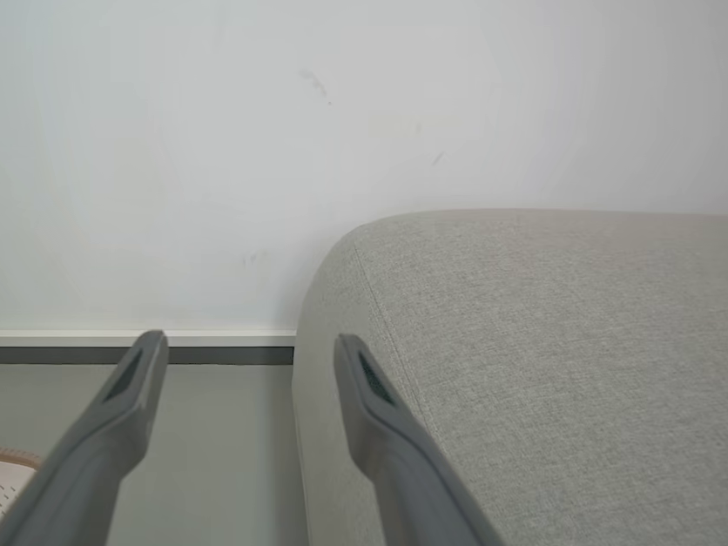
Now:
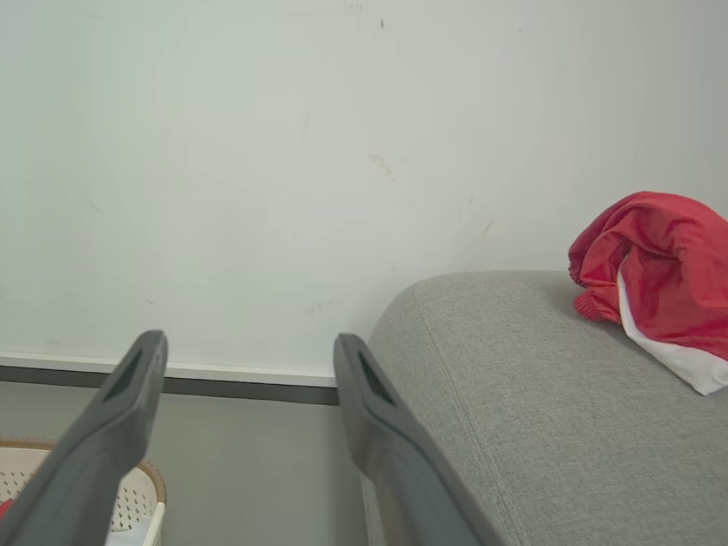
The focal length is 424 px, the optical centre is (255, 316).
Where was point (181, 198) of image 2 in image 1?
[69, 130]
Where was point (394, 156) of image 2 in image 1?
[327, 71]
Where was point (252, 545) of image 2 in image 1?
[184, 532]
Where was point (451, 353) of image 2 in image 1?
[396, 315]
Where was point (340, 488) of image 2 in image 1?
[281, 458]
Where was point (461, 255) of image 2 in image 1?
[407, 193]
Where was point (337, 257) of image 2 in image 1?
[266, 199]
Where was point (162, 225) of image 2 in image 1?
[49, 166]
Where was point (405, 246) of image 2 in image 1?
[344, 184]
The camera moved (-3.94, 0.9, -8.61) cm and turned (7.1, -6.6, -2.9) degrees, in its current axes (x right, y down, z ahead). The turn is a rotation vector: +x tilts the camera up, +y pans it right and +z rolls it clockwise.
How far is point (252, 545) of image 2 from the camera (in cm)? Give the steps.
Match in image 1: (184, 532)
Lens distortion: small
Corrected for the turn = (184, 532) rotated by (-7.1, 6.6, 2.9) degrees = (217, 596)
Shift in y = 596 − 545 = 51 px
Pixels from centre = 596 − 316 = 280 px
Depth = (focal length × move down − pixels from centre × move ahead) ÷ shift = (424 × 0.9 − 280 × (-8.61)) ÷ 51 = (381.6 − (-2410.8)) ÷ 51 = 2792.4 ÷ 51 = 54.8 cm
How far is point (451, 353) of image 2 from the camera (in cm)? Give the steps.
Match in image 1: (396, 315)
Lens distortion: small
Corrected for the turn = (396, 315) rotated by (-7.1, 6.6, 2.9) degrees = (453, 378)
Shift in y = 378 − 353 = 25 px
Pixels from centre = 378 − 316 = 62 px
Depth = (focal length × move down − pixels from centre × move ahead) ÷ shift = (424 × 0.9 − 62 × (-8.61)) ÷ 25 = (381.6 − (-533.82)) ÷ 25 = 915.42 ÷ 25 = 36.6 cm
